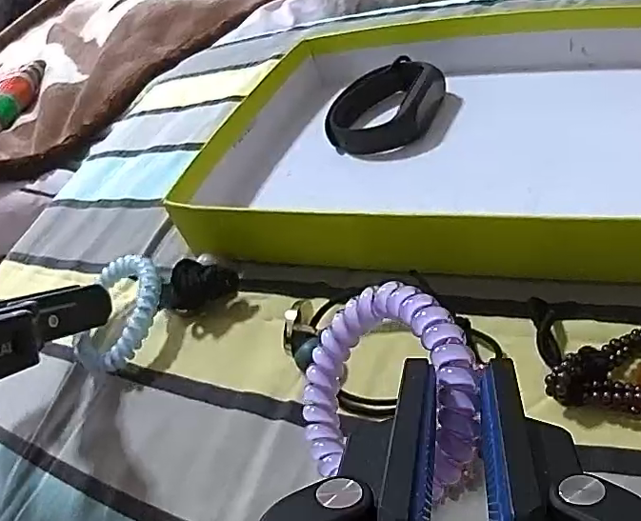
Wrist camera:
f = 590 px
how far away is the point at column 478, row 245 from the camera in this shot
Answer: Close to 0.187m.
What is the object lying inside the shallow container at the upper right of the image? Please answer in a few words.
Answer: A black wristband
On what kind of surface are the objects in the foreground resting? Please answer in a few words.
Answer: A striped, multicoloured cloth
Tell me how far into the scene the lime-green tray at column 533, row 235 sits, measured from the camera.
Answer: Roughly 0.173m from the viewpoint.
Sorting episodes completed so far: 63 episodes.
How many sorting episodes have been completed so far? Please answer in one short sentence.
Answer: A total of 63 episodes have been completed so far.
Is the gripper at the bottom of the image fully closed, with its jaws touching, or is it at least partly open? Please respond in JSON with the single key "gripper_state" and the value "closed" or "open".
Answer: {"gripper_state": "open"}
